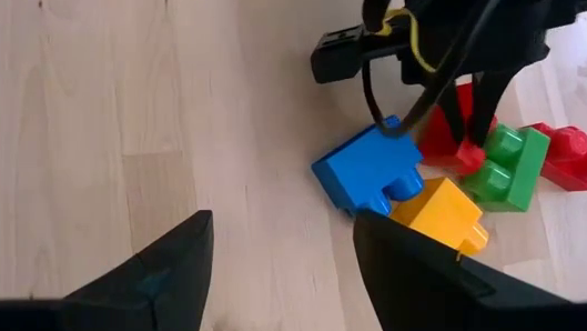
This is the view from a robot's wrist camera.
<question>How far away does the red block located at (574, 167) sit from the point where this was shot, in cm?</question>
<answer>28</answer>
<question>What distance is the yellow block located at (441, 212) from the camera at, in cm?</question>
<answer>25</answer>
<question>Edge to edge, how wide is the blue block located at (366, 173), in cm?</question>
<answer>7</answer>
